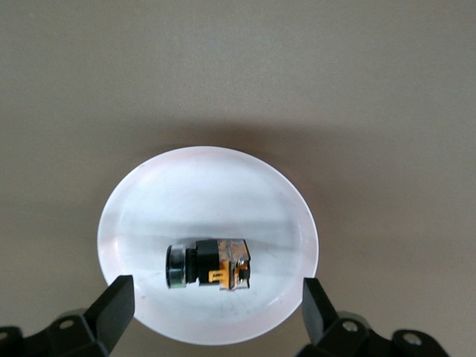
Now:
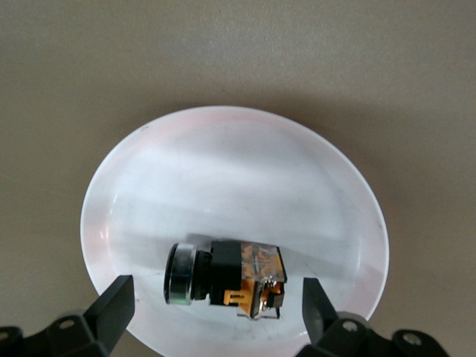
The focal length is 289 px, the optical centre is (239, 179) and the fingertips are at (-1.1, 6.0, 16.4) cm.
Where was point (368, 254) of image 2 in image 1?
[305, 234]
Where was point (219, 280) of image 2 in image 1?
[204, 265]
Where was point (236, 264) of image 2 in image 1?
[215, 253]
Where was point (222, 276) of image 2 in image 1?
[205, 262]
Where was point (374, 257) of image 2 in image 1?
[309, 236]
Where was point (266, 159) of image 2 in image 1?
[228, 178]
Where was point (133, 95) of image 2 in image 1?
[129, 144]
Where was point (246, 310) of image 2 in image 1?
[225, 284]
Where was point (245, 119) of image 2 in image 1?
[210, 152]
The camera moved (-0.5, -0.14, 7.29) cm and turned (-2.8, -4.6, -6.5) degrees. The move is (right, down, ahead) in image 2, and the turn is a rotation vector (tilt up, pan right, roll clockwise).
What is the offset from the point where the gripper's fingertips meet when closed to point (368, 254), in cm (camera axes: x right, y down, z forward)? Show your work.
In image 1: (305, 234)
Lens distortion: small
Without the rotation = (305, 234) rotated by (2.8, 4.6, 6.5) degrees = (323, 229)
Shift in x = 323 - 368 = -45 px
Pixels from centre = 323 - 239 = 84 px
Depth = (focal length · move right - pixels from centre · move ahead) / shift = (289 · (-0.5) - 84 · 7.29) / (-45) = (-144.5 - 612.36) / (-45) = -756.86 / (-45) = 16.8 cm
Right of the camera = (x - centre x) · depth / focal length = (368 - 239) · 16.8 / 289 = 7.5 cm
Down from the camera = (y - centre y) · depth / focal length = (254 - 179) · 16.8 / 289 = 4.4 cm
Offset = (right, down, depth) - fingertips = (7.5, 4.4, 16.8) - (-1.1, 6.0, 16.4) = (8.6, -1.6, 0.4) cm
Would closing now pinch that exact spot? no
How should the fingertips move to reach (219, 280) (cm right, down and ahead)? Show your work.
In image 1: (204, 265)
Lens distortion: small
Without the rotation = (204, 265) rotated by (2.8, 4.6, 6.5) degrees = (219, 246)
Shift in y = 246 - 280 = -34 px
Pixels from centre = 246 - 179 = 67 px
Depth = (focal length · move down - pixels from centre · move ahead) / shift = (289 · (-0.14) - 67 · 7.29) / (-34) = (-40.46 - 488.43) / (-34) = -528.89 / (-34) = 15.6 cm
Right of the camera = (x - centre x) · depth / focal length = (219 - 239) · 15.6 / 289 = -1.1 cm
Down from the camera = (y - centre y) · depth / focal length = (280 - 179) · 15.6 / 289 = 5.5 cm
Offset = (right, down, depth) - fingertips = (-1.1, 5.5, 15.6) - (-1.1, 6.0, 16.4) = (0.0, -0.5, -0.8) cm
Would closing now pinch that exact spot? yes
